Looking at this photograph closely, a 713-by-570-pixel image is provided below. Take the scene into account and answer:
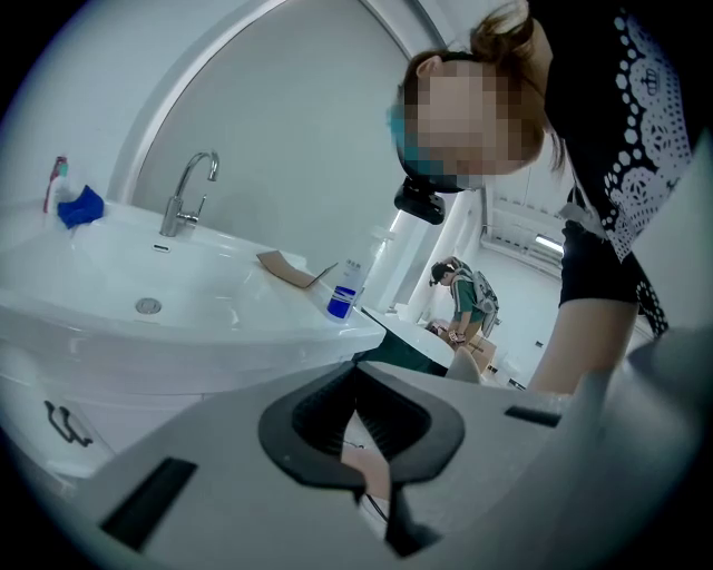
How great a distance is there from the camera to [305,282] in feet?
1.761

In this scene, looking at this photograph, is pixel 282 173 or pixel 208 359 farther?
pixel 282 173

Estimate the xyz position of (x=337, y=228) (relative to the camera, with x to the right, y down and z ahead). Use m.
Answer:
(-0.121, -0.335, 1.031)

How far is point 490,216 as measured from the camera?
8.749 ft

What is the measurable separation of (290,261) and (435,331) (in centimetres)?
257.9

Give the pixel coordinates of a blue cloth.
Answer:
(81, 208)

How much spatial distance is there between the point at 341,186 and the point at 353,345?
905 mm

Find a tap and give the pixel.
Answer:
(172,217)

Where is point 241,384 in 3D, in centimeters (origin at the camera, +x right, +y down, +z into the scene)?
(-19.8, 17.8, 22.9)

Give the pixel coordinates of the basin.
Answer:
(146,279)

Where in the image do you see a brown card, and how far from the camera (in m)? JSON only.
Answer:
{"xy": [287, 268], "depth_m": 0.574}

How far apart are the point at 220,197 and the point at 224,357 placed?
0.710 m

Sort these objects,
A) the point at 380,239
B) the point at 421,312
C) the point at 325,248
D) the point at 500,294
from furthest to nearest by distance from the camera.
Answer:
the point at 500,294 → the point at 421,312 → the point at 325,248 → the point at 380,239

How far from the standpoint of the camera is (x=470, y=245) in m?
2.936

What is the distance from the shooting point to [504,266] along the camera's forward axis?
319.5 cm

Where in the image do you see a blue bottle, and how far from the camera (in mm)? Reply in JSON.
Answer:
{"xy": [343, 297], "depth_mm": 388}

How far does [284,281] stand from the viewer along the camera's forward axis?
51.0 centimetres

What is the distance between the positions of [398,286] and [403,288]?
57.4 centimetres

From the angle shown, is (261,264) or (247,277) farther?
(261,264)

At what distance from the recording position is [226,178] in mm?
524

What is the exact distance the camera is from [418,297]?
2291 millimetres

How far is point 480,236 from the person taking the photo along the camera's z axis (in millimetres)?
3402
